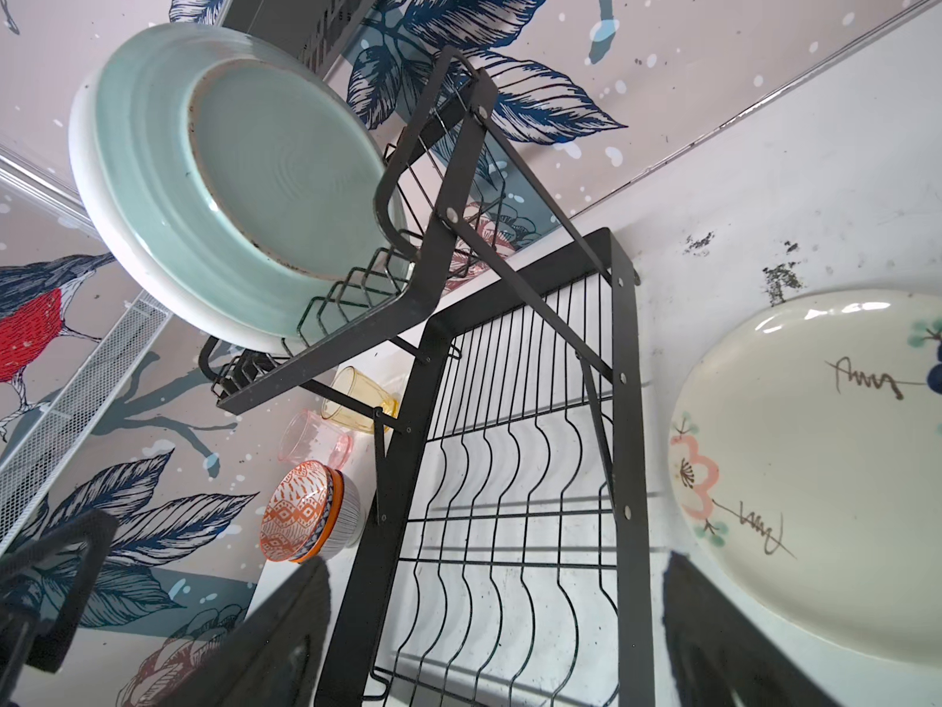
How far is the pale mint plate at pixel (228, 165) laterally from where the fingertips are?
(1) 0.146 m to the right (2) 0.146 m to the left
(2) 0.146 m to the left
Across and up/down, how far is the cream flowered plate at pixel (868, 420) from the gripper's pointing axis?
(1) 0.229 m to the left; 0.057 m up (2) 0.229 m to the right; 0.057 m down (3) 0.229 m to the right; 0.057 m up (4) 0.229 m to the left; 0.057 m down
(2) 0.229 m to the right; 0.057 m down
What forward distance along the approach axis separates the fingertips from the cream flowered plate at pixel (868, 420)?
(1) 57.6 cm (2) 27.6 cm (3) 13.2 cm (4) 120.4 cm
(3) 13.2 cm
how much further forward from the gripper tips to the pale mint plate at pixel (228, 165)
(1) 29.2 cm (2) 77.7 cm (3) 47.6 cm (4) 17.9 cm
(4) 17.9 cm
